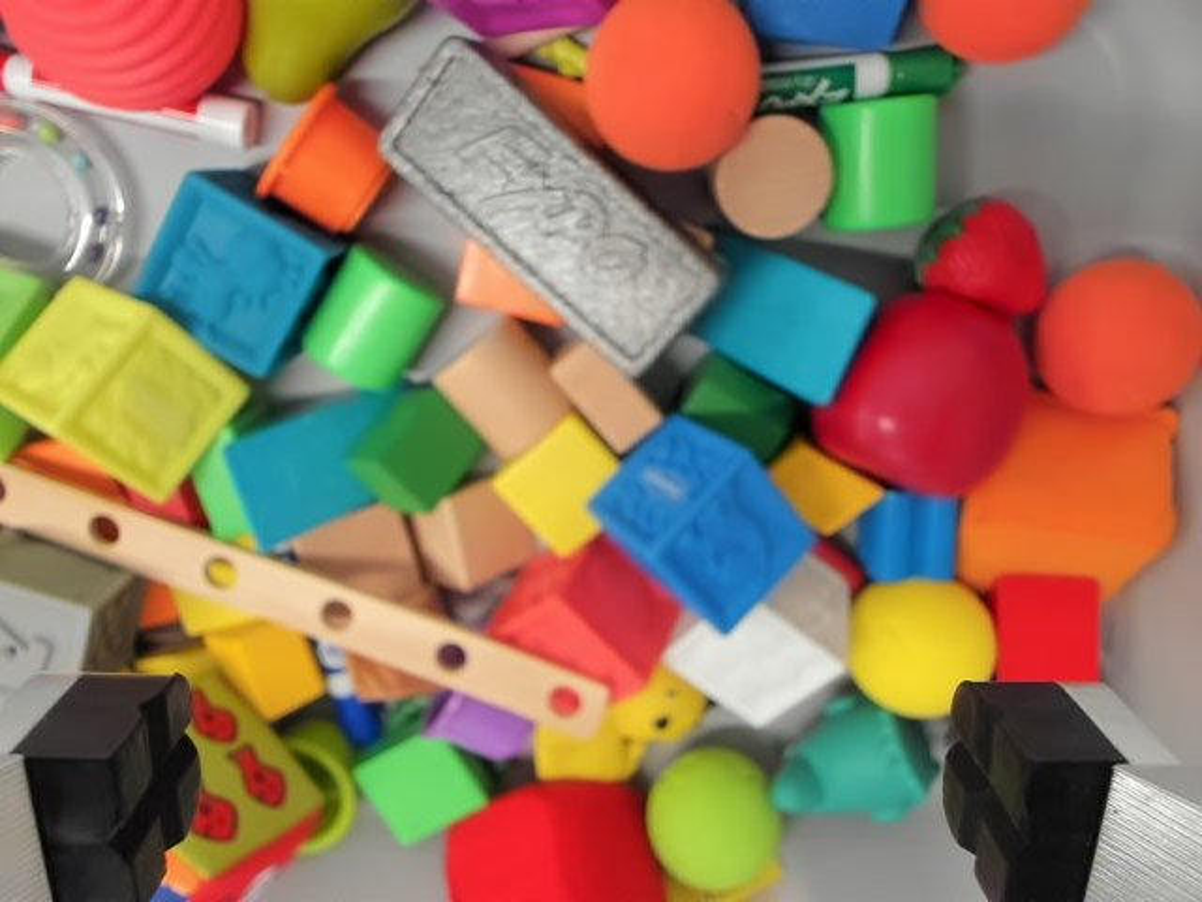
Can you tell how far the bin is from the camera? 381 millimetres.
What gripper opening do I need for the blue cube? Probably around 75 millimetres.
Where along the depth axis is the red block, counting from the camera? 410 millimetres or so.
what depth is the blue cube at About 338 millimetres.
